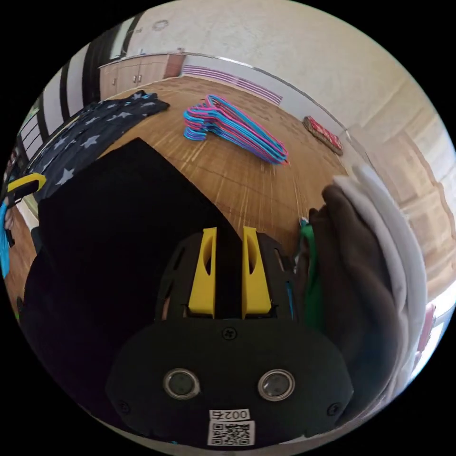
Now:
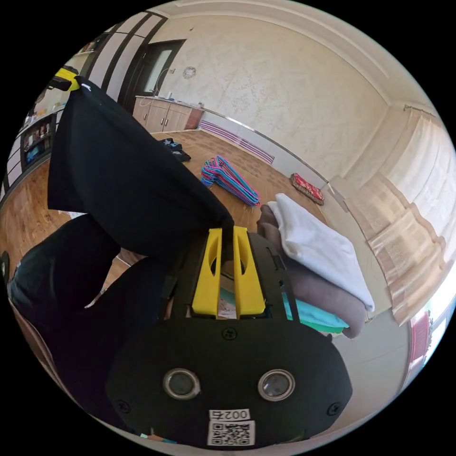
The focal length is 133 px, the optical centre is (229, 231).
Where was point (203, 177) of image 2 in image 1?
[189, 128]
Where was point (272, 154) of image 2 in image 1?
[279, 94]
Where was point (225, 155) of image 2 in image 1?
[221, 95]
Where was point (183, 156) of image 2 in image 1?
[158, 106]
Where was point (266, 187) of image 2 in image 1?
[283, 134]
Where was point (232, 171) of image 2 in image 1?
[235, 113]
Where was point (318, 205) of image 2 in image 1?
[337, 156]
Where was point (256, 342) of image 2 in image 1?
on the gripper
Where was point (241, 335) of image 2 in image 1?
on the gripper
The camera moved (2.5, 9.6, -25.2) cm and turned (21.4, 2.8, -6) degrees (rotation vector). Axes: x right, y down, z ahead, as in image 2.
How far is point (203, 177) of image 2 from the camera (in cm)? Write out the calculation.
Same point in image 1: (189, 128)
Lens distortion: too large to triangulate
Estimated depth ≈ 68.0 cm
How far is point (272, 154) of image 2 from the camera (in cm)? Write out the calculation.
Same point in image 1: (279, 94)
Lens distortion: too large to triangulate
Estimated depth ≈ 199.2 cm
